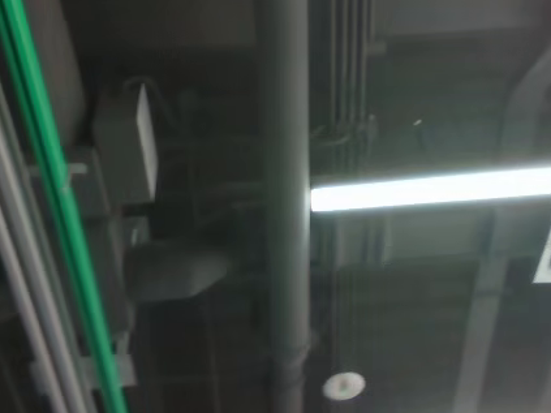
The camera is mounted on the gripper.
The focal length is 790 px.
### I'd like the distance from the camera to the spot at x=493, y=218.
about 3.0 metres

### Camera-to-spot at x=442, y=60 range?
about 2.7 metres

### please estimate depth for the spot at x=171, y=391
about 3.9 metres

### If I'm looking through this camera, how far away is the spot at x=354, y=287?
about 3.6 metres

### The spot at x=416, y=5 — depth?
about 2.5 metres

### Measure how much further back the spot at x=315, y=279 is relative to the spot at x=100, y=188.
about 1.1 metres

